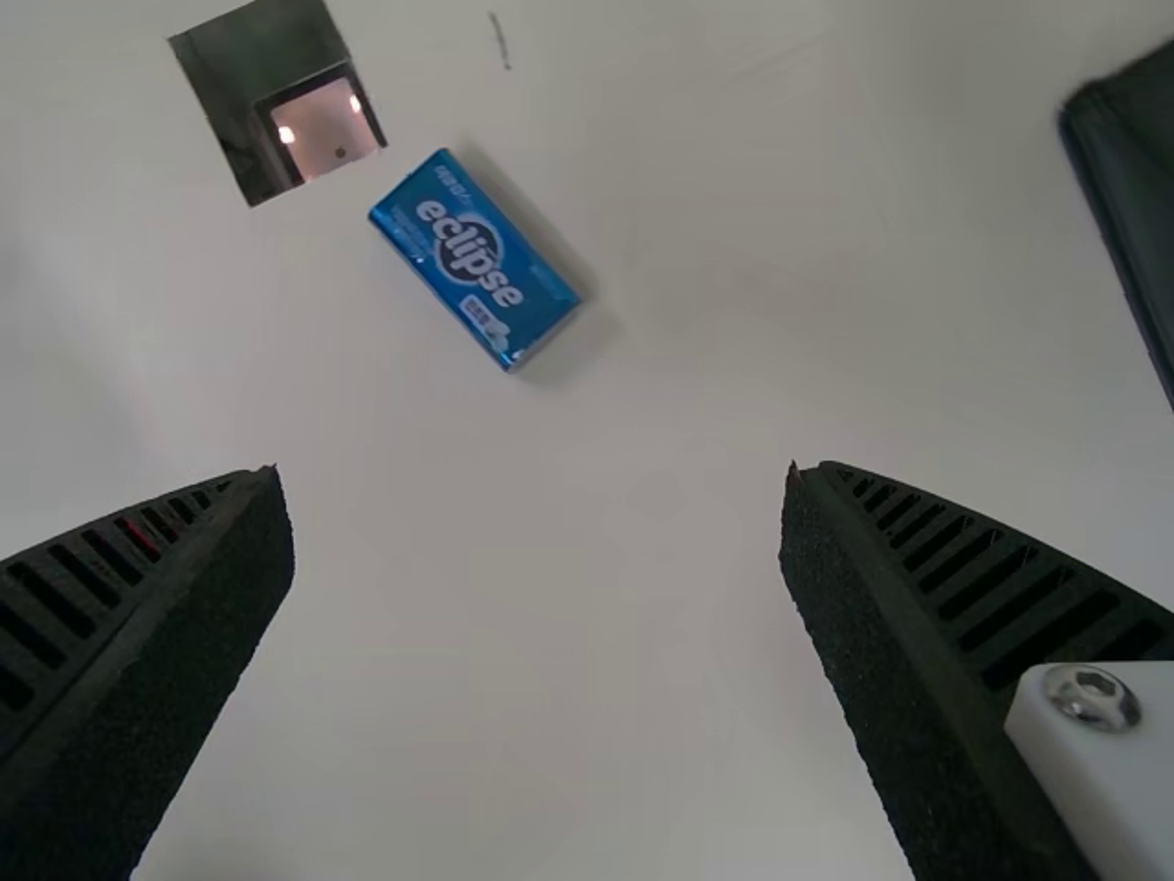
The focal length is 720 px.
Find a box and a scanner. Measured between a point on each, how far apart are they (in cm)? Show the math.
Box: at (474, 261), depth ≈ 25.5 cm
Scanner: at (321, 127), depth ≈ 26.6 cm
Difference in the image plane ≈ 7.9 cm
Depth difference = 26.6 - 25.5 = 1.1 cm
Distance = sqrt(difference in the image plane^2 + depth difference^2) = sqrt(7.9^2 + 1.1^2) = 8.0 cm
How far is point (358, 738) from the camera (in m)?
0.282
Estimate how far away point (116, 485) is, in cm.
27.2
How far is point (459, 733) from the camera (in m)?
0.284
